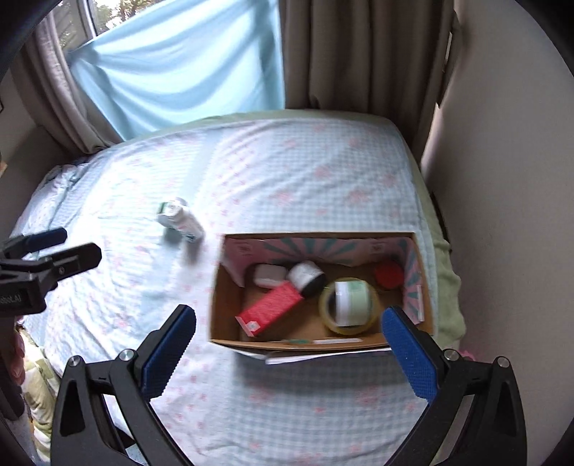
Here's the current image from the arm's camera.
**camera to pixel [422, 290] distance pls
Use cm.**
I'd estimate 27.5 cm.

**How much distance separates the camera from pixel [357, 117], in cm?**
Around 63.5 cm.

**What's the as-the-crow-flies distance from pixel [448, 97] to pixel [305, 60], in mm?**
Looks like 495 mm.

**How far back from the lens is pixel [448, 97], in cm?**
Looks like 44.4 cm.

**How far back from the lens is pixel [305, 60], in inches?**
Pixel [305, 60] sits about 21.2 in away.

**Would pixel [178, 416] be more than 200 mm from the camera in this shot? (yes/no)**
yes

